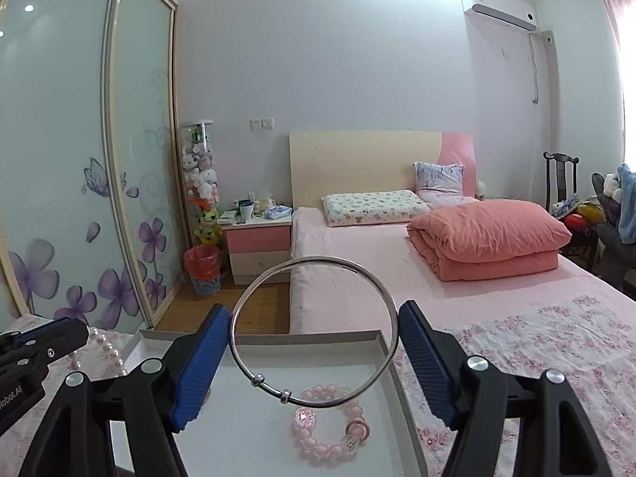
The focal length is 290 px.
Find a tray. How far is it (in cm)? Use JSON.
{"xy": [238, 451], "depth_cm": 20.6}
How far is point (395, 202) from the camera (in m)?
1.854
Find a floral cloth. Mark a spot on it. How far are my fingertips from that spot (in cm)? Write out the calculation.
Where the fingertips would meet: at (317, 311), depth ≈ 12.9 cm
Floral cloth: at (374, 207), depth ≈ 178.2 cm
Forward = object depth - fingertip depth = 178.2 - 12.9 = 165.3 cm
Right of the fingertips ≈ 37.1 cm
Down from the fingertips ≈ -18.6 cm
Total distance = sqrt(forward^2 + right^2 + down^2) = sqrt(165.3^2 + 37.1^2 + (-18.6)^2) = 170.4 cm
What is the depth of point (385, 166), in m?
2.088
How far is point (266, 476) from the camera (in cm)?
18.1
